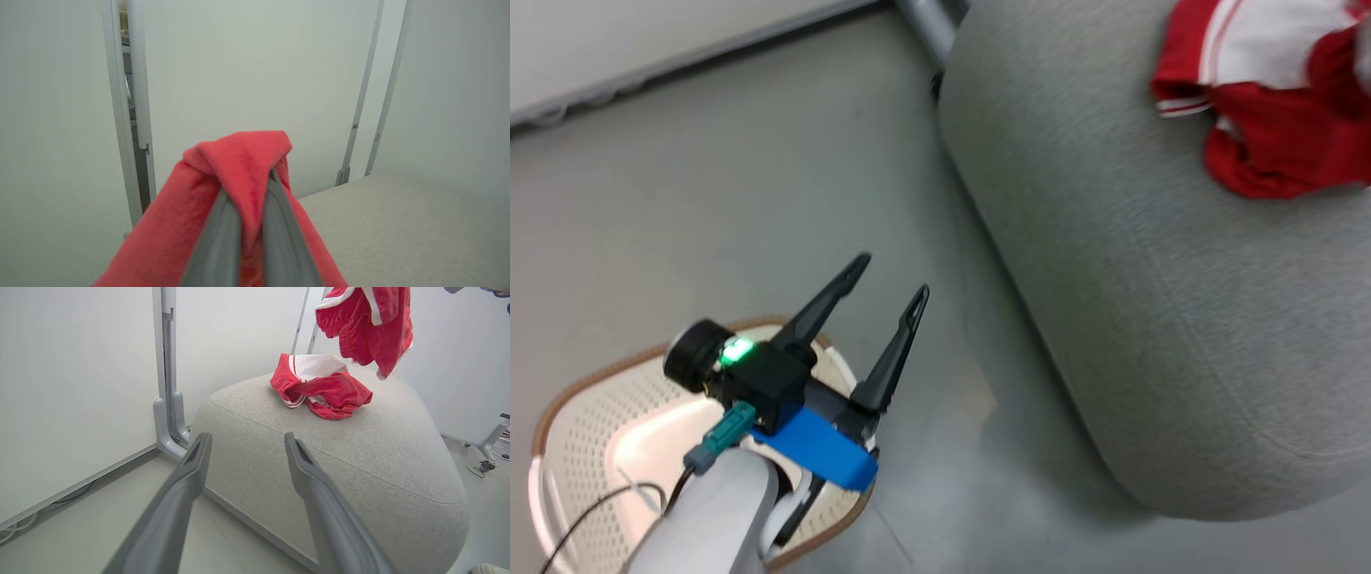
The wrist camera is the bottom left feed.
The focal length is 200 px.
the grey post at column 167, row 367 z-depth ... 0.619 meters.
the spot at column 293, row 320 z-depth ... 1.298 meters.
the pale wall at column 60, row 386 z-depth ... 0.393 meters.
the spot at column 45, row 454 z-depth ... 0.412 meters.
the spot at column 277, row 530 z-depth ... 0.404 meters.
